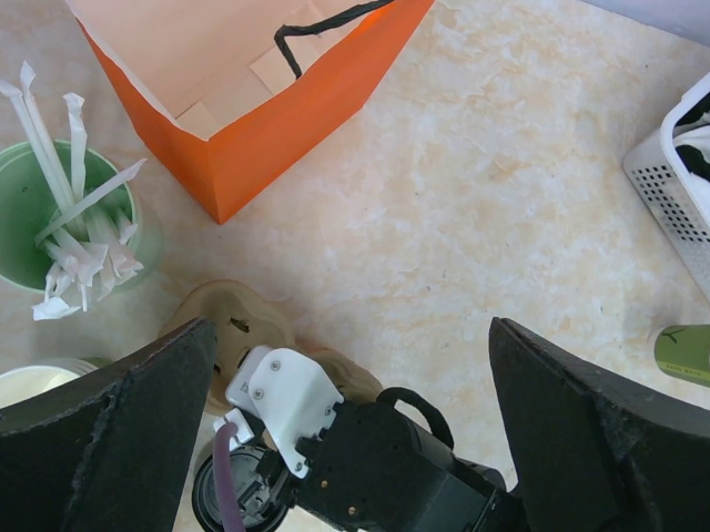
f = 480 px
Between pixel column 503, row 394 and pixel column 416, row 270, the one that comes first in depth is pixel column 503, row 394.
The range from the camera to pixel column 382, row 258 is 0.540 meters.
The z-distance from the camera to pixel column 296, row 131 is 0.375 meters.
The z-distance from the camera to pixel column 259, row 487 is 0.464 meters.
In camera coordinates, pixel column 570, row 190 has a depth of 0.612 meters.
